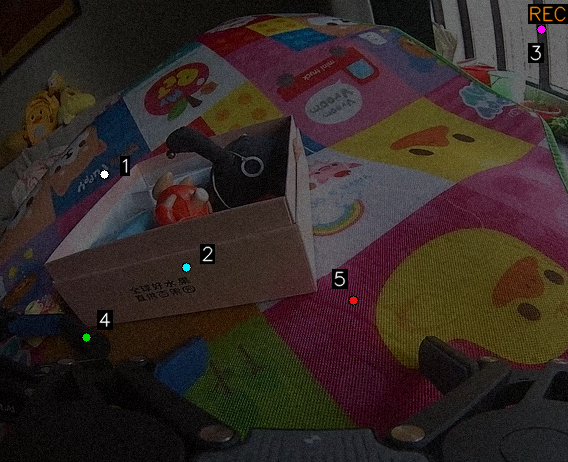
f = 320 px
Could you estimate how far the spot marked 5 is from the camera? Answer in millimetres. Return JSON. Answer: {"answer_mm": 186}
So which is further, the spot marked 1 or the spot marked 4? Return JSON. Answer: {"answer": "spot marked 1"}
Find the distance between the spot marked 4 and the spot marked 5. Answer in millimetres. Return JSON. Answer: {"answer_mm": 190}
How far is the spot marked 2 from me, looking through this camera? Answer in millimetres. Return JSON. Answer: {"answer_mm": 190}
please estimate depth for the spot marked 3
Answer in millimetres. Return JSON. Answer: {"answer_mm": 1525}
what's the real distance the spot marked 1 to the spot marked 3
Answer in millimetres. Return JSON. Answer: {"answer_mm": 2872}
